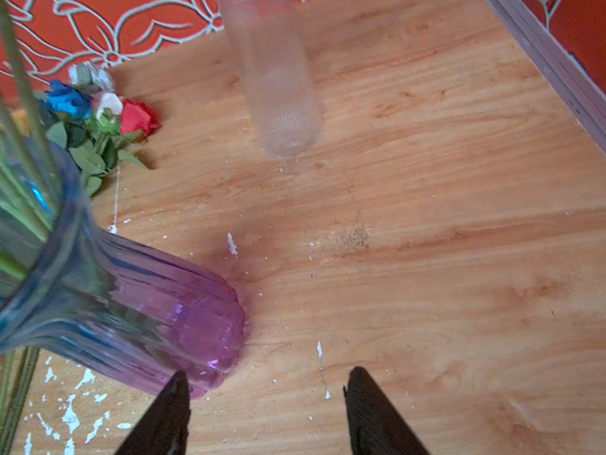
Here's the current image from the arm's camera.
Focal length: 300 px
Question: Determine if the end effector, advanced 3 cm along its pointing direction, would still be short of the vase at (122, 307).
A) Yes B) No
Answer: A

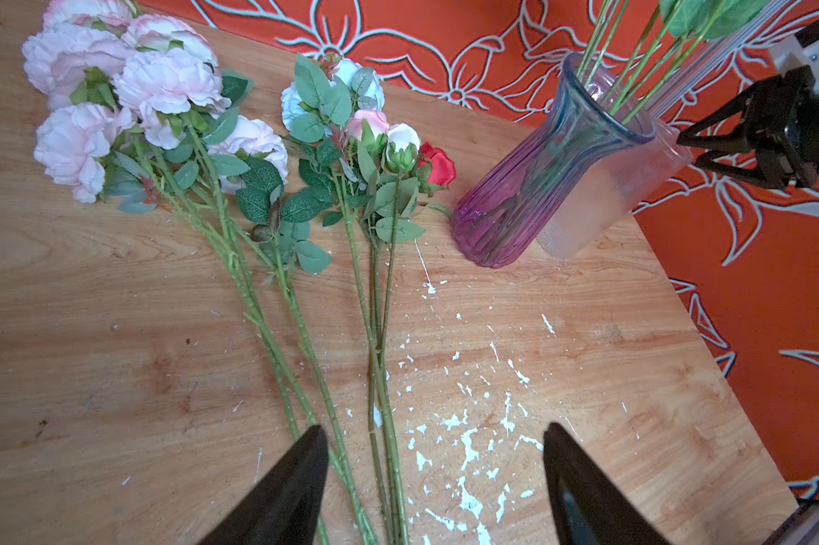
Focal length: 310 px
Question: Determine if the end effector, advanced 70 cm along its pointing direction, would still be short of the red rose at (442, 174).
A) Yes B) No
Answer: B

